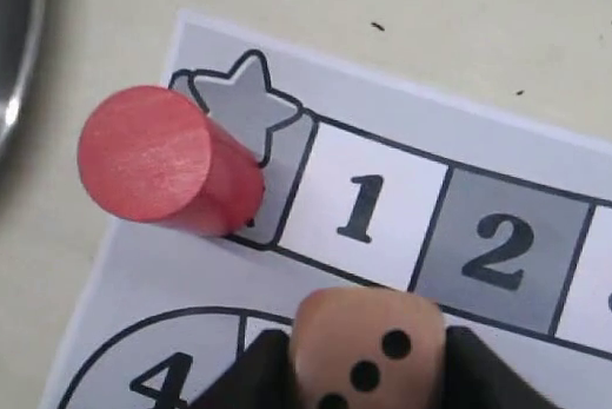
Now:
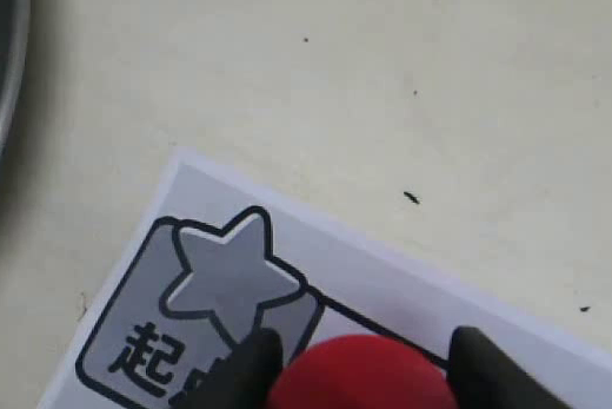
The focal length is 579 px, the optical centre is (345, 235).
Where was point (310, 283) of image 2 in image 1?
[305, 106]
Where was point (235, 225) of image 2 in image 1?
[238, 68]
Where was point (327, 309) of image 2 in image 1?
[321, 124]
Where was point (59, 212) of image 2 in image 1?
[92, 78]
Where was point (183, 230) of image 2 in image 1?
[196, 78]
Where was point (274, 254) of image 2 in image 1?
[273, 86]
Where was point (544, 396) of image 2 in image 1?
on the gripper
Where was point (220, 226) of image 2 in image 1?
[226, 71]
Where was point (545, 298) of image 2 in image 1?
[490, 89]
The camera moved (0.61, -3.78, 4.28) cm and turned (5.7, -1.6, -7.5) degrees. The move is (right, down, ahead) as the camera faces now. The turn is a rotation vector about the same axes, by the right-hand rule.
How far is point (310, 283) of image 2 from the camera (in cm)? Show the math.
Same point in image 1: (305, 106)
Lens distortion: small
With the camera's turn undone = (305, 106) rotated by (-5.7, 1.6, 7.5) degrees = (335, 162)
Disparity in y = 162 − 283 = -121 px
Pixels from centre = 162 − 235 = -73 px
Depth = (focal length × move down − pixels from centre × move ahead) / disparity = (579 × (-3.78) − (-73) × 4.28) / (-121) = (-2188.62 − (-312.44)) / (-121) = -1876.18 / (-121) = 15.5 cm
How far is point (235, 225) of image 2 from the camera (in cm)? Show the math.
Same point in image 1: (238, 68)
Lens distortion: small
With the camera's turn undone = (238, 68) rotated by (-5.7, 1.6, 7.5) degrees = (275, 118)
Disparity in y = 118 − 225 = -107 px
Pixels from centre = 118 − 235 = -117 px
Depth = (focal length × move down − pixels from centre × move ahead) / disparity = (579 × (-3.78) − (-117) × 4.28) / (-107) = (-2188.62 − (-500.76)) / (-107) = -1687.86 / (-107) = 15.8 cm
